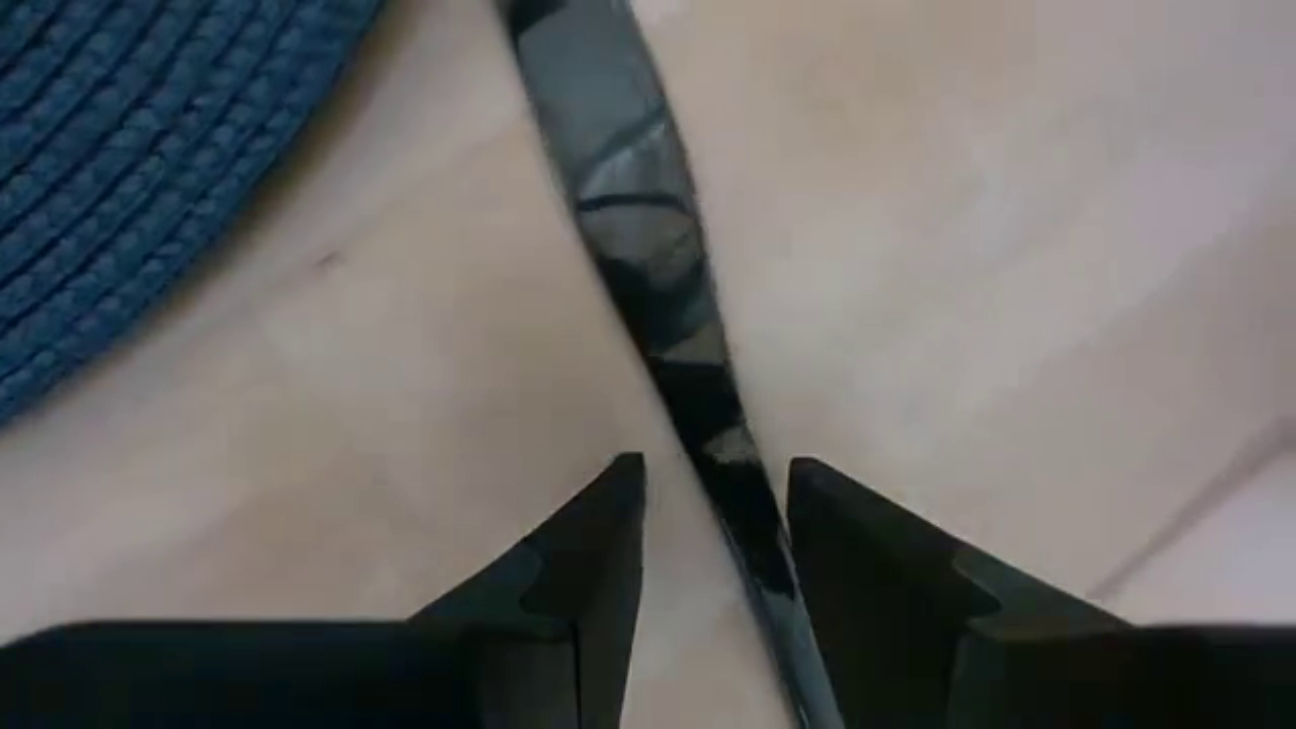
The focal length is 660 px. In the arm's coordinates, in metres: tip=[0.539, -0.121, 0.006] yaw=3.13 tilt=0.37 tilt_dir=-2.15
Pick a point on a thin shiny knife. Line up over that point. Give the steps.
Thin shiny knife: pixel (614, 144)
Where the gripper would land: (706, 474)
Offset right in the image ≈ -0.016 m
Offset up in the image ≈ 0.055 m
Image right, in the arm's axes = (cos(yaw), sin(yaw)) = (cos(3.13), sin(3.13)) = (-1.000, 0.012)
Image up, in the arm's axes = (-sin(yaw), cos(yaw)) = (-0.012, -1.000)
Move = offset right · image right + offset up · image up = -0.016 · (-1.000, 0.012) + 0.055 · (-0.012, -1.000) = (0.015, -0.055) m
Target = tip + move = (0.539, -0.121) + (0.015, -0.055) = (0.554, -0.176) m
Length of the move = √(0.015² + (-0.055)²) = 0.057 m
Lined up to begin with (within 0.02 m)? 0.057 ≥ 0.02, so no
